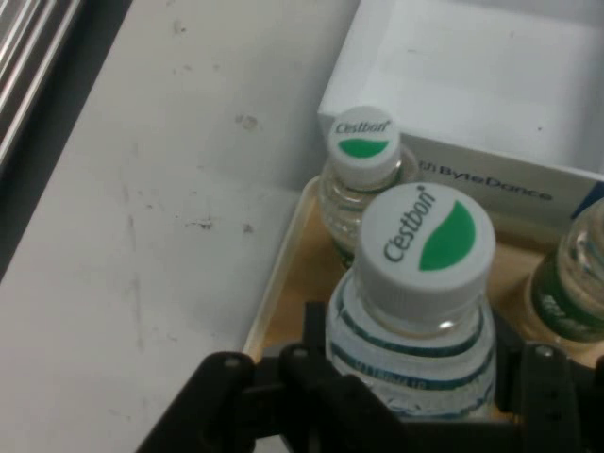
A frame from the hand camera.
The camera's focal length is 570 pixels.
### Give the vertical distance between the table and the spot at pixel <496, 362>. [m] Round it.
0.25

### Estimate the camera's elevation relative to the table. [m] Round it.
0.41

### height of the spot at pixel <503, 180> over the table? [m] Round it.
0.05

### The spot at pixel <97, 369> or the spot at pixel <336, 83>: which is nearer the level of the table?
spot at pixel <97, 369>

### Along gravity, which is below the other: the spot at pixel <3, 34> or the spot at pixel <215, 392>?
spot at pixel <3, 34>

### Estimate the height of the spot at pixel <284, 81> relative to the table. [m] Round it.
0.00

